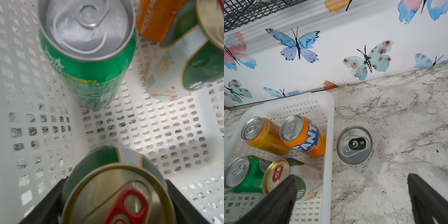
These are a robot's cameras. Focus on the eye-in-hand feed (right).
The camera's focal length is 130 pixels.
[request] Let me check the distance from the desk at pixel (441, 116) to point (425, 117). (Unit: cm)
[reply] roughly 4 centimeters
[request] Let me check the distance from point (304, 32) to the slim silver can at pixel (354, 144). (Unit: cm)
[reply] roughly 31 centimeters
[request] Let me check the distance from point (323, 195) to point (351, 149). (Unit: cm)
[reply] roughly 8 centimeters
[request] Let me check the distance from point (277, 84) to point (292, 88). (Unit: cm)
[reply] roughly 5 centimeters
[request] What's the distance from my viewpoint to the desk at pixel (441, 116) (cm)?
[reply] About 28 centimeters from the camera.
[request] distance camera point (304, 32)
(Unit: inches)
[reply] 13 inches.
